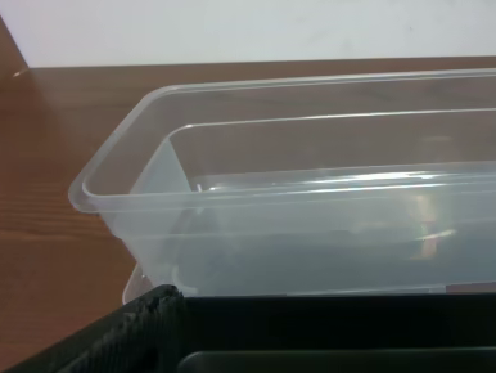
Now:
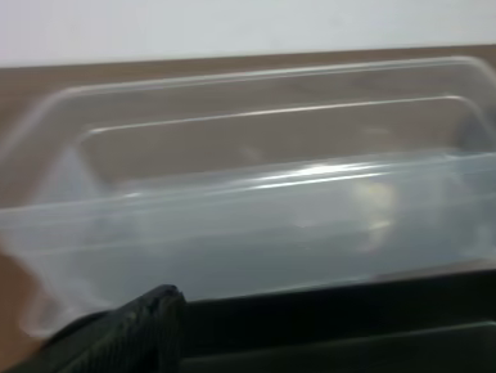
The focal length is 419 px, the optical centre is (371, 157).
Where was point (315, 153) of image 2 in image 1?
[387, 159]
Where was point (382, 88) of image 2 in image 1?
[458, 96]
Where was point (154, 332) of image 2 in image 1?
on the gripper
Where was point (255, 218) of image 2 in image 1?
[330, 219]
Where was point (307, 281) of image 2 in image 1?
[375, 285]
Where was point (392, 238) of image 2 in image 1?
[463, 250]
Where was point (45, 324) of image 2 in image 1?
hidden
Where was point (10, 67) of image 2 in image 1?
[117, 68]
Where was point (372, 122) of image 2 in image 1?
[445, 131]
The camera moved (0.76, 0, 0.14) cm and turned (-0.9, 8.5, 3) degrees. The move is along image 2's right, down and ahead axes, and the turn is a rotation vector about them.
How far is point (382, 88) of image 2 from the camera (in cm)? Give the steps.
In image 1: (458, 96)
Lens distortion: small
With the camera's turn undone = (458, 96) rotated by (0.9, -8.5, -3) degrees = (391, 88)
Parallax in x = 391 - 382 = 9 px, too small to triangulate
Depth by eye ≈ 33.1 cm
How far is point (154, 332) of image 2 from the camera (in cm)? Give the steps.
In image 1: it moves with the camera, so can't triangulate
Depth by eye ≈ 8.2 cm
